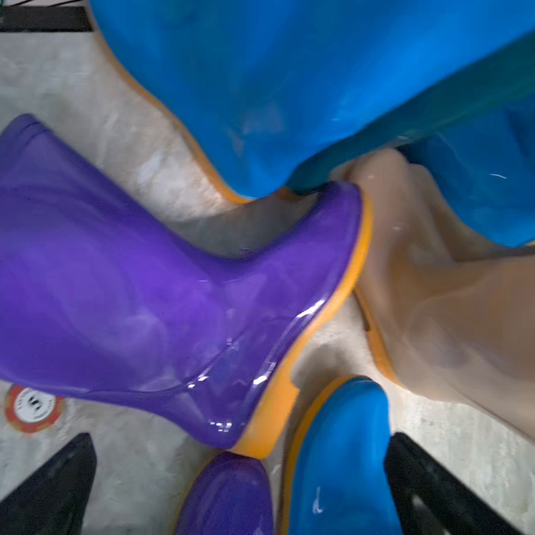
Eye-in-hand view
Question: how far is the orange-soled blue boot at (336, 491) off the gripper line vertically in the hand cam
(Unit: meters)
Answer: A correction of 0.174m down.

Question: Should you shift left or right to be lined up with the purple rain boot at (57, 294)?
Answer: Left, I think.

Question: need to line the fingers up with the orange-soled blue boot at (336, 491), which way, left or right?
Answer: Right, that's it.

Question: Teleop check — nudging the hand 0.04m forward, would it still be short of the orange-soled blue boot at (336, 491)?
Answer: yep

